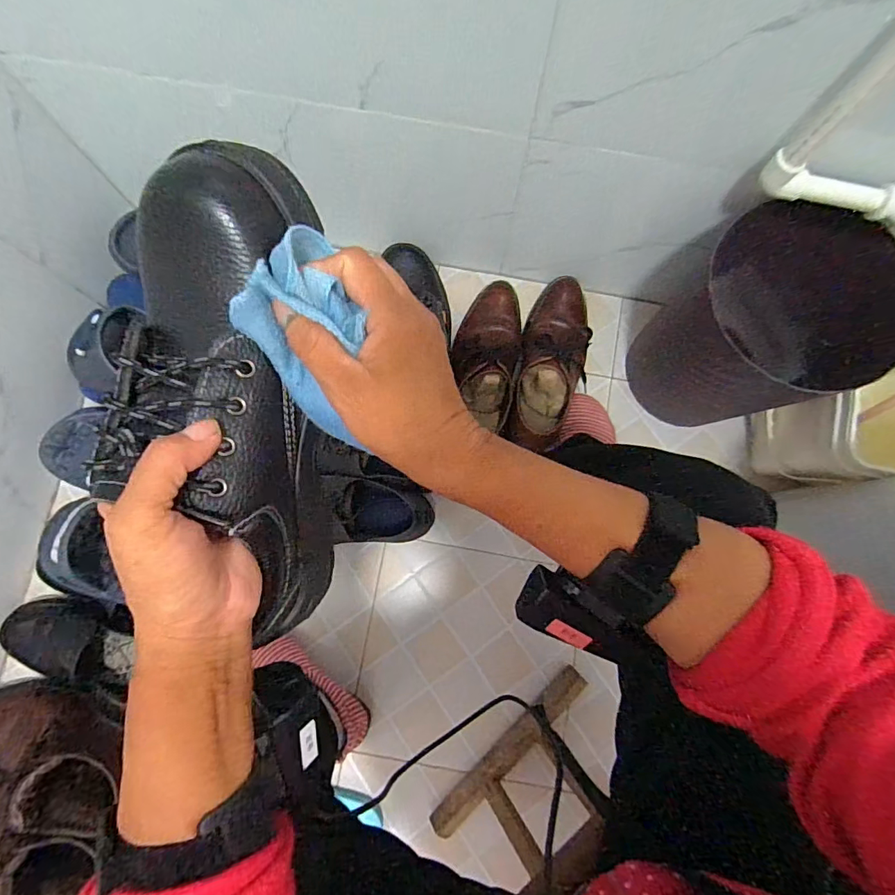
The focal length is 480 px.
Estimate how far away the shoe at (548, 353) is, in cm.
73.7
